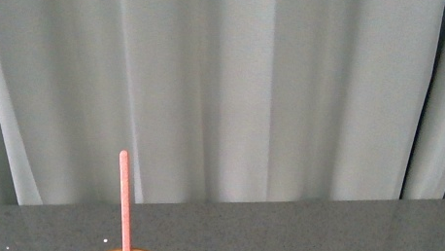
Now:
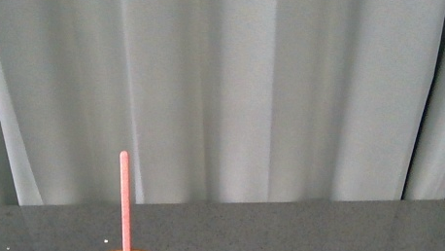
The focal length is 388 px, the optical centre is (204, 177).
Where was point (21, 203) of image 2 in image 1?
[21, 203]
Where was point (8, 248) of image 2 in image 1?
[7, 248]
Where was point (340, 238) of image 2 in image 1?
[339, 237]
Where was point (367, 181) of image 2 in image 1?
[366, 180]
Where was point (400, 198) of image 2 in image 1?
[399, 198]
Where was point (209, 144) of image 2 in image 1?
[208, 144]
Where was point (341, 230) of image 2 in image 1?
[340, 229]
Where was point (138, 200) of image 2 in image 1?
[137, 200]
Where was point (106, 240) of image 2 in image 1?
[105, 240]
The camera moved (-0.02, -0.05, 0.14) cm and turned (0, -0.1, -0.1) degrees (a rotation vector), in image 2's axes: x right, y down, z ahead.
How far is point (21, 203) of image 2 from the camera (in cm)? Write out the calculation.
Same point in image 1: (21, 203)
Lens distortion: small
With the camera's turn undone = (21, 203) rotated by (0, 0.1, 0.1) degrees = (22, 203)
Parallax in x = 22 - 21 = 1 px, too small to triangulate
Estimated depth ≈ 65.5 cm
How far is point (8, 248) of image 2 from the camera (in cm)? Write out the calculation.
Same point in image 1: (7, 248)
Lens distortion: small
With the camera's turn undone = (7, 248) rotated by (0, 0.1, 0.1) degrees = (8, 248)
Parallax in x = 8 - 8 = 0 px, too small to triangulate
Estimated depth ≈ 55.7 cm
